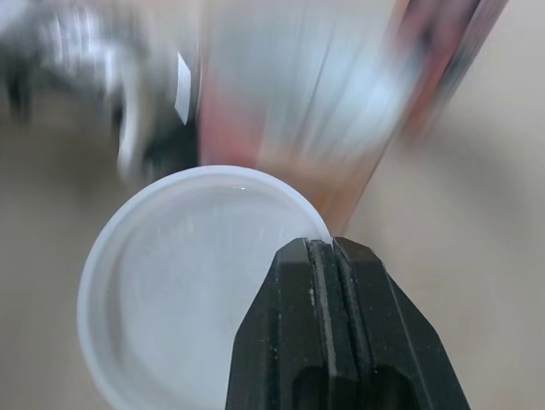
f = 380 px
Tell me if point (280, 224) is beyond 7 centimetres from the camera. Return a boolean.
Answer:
true
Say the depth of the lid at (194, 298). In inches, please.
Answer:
Roughly 4.2 inches.
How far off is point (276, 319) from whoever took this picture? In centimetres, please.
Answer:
6.2 centimetres from the camera.
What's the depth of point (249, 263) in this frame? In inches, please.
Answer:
4.2 inches or so.
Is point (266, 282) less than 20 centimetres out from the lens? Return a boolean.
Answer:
true
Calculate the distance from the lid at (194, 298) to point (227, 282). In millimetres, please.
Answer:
~10 millimetres
